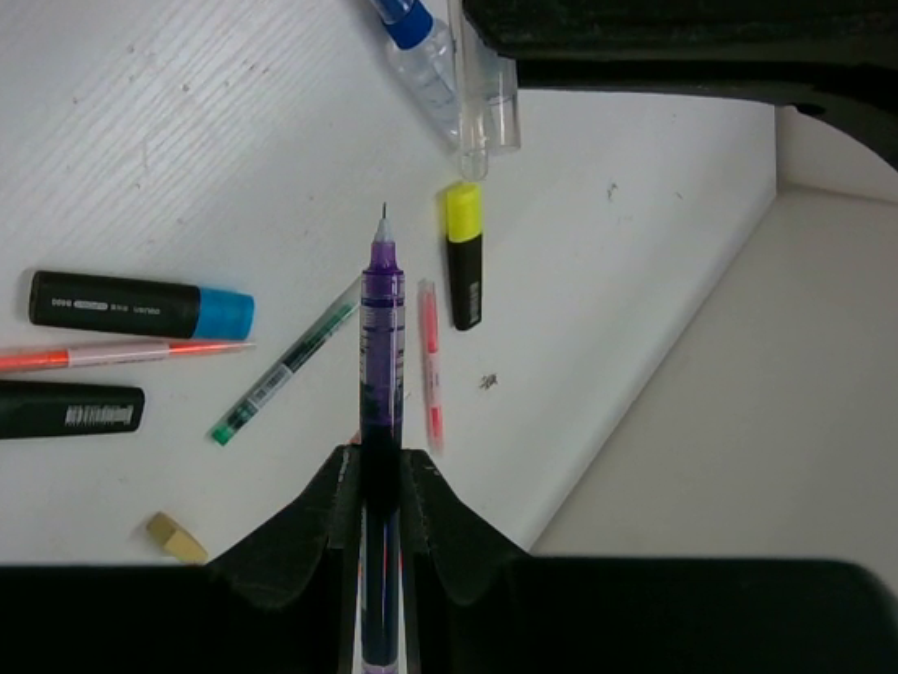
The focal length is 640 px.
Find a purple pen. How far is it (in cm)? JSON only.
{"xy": [381, 350], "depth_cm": 13.7}
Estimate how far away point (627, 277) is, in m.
0.627
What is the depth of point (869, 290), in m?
0.690
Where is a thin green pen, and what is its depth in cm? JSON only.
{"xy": [339, 313], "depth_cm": 38.9}
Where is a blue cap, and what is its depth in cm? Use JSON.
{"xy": [226, 313], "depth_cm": 32.5}
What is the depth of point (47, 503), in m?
0.314
